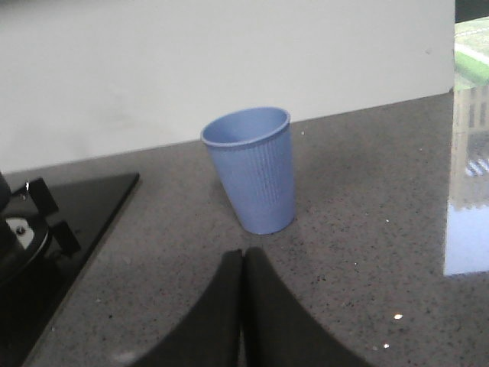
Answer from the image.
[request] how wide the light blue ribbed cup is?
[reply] About 6.7 centimetres.
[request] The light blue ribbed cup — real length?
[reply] About 11.9 centimetres.
